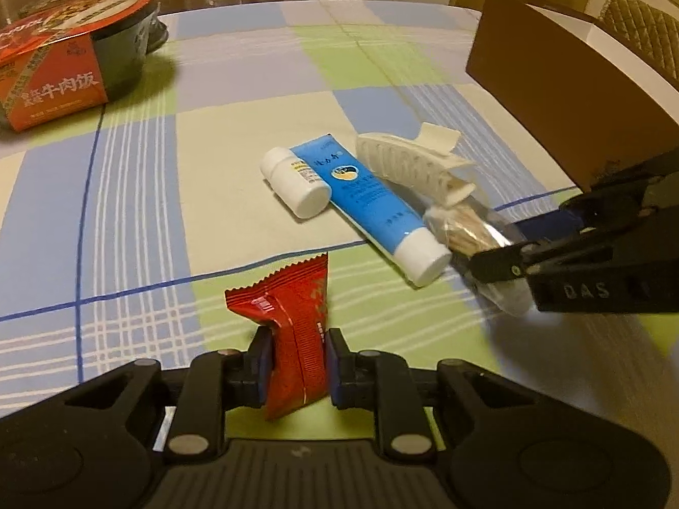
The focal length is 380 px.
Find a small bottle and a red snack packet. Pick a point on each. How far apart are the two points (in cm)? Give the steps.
Small bottle: pixel (301, 188), depth ≈ 22.6 cm
Red snack packet: pixel (287, 301), depth ≈ 15.2 cm
Gap across the image ≈ 5.6 cm
Depth gap = 22.6 - 15.2 = 7.4 cm
Total distance = √(gap across the image² + depth gap²) = √(5.6² + 7.4²) = 9.3 cm
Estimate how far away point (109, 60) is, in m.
0.27
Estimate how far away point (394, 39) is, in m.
0.43
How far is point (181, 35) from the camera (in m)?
0.41
